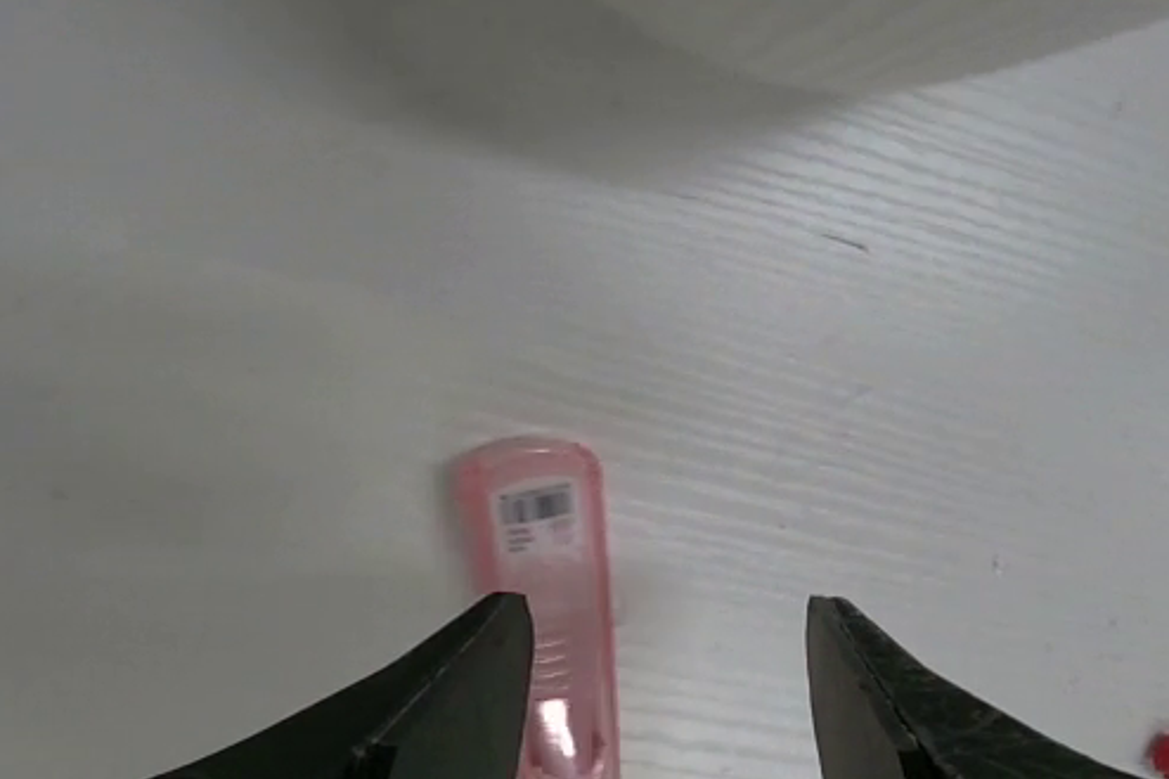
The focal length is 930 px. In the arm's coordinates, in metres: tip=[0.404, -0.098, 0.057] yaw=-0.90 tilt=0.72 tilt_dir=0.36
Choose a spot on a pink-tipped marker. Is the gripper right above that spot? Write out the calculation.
Pink-tipped marker: at (531, 498)
Going straight down, the gripper lands at: (617, 547)
Error right in the image ≈ -0.017 m
Error up in the image ≈ 0.012 m
Image right, in the arm's axes = (cos(yaw), sin(yaw)) = (cos(-0.90), sin(-0.90)) = (0.622, -0.783)
Image up, in the arm's axes = (-sin(yaw), cos(yaw)) = (0.783, 0.622)
Move = error right × image right + error up × image up = -0.017 × (0.622, -0.783) + 0.012 × (0.783, 0.622) = (-0.001, 0.021) m
Target = tip + move = (0.404, -0.098) + (-0.001, 0.021) = (0.403, -0.077) m
Distance to move = √((-0.001)² + 0.021²) = 0.021 m
Lined up (within 0.02 m)? 0.021 ≥ 0.02, so no
